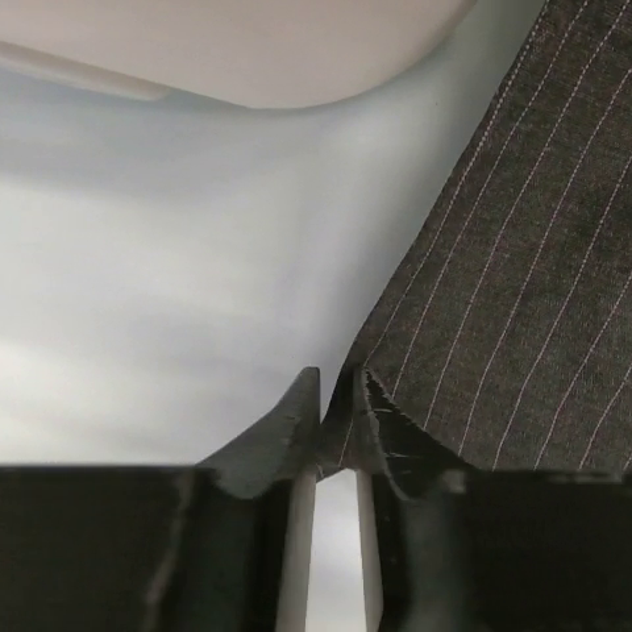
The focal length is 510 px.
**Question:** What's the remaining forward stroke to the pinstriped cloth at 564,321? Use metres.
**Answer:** 0.013 metres.

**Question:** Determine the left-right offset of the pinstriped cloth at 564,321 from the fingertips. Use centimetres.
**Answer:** 6.8 centimetres right.

